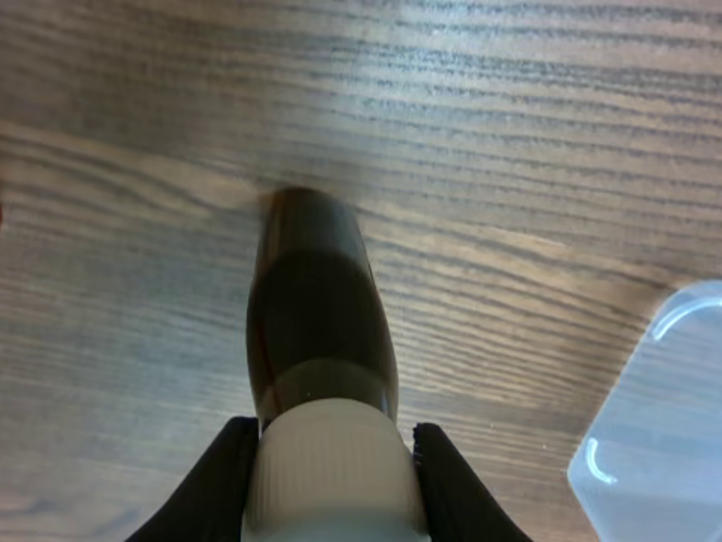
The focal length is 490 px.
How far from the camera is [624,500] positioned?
24.6 centimetres

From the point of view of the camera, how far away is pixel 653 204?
0.179 m

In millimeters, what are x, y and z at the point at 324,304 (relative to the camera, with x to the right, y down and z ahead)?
(-9, 8, 111)

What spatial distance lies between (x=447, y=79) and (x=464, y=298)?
78 mm

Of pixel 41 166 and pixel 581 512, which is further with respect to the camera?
pixel 581 512

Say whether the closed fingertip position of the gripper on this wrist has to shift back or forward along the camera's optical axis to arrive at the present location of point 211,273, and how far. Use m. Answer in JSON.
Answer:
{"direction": "forward", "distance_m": 0.074}

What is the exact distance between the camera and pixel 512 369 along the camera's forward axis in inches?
7.96

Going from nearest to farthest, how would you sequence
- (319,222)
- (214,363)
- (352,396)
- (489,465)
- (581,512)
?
(352,396), (319,222), (214,363), (489,465), (581,512)

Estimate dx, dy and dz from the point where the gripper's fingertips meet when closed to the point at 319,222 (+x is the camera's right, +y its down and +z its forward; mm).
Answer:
(-6, -48, 50)

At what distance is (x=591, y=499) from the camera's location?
0.795 feet

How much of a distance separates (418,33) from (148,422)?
0.569ft

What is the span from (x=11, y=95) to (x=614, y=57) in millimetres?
183

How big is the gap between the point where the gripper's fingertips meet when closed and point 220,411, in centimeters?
11.3

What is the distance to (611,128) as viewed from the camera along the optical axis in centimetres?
16.5

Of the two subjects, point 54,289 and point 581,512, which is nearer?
point 54,289

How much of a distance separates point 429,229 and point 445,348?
51mm

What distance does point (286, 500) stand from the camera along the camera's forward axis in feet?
0.225

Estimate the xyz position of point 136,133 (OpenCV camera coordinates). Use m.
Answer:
(-0.069, -0.042, 0.146)

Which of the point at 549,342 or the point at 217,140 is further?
the point at 549,342

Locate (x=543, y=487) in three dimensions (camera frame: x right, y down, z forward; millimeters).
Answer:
(86, 102, 234)

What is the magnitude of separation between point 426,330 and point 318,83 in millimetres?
98

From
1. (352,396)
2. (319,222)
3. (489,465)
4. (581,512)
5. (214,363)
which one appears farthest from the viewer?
(581,512)

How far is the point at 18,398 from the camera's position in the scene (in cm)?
18.0

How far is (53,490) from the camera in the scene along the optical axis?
20.1cm

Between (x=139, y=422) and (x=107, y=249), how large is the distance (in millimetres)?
76

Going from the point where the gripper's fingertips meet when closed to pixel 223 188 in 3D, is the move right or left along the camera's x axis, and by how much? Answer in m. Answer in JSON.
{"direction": "left", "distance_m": 0.038}

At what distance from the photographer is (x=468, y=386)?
203 mm
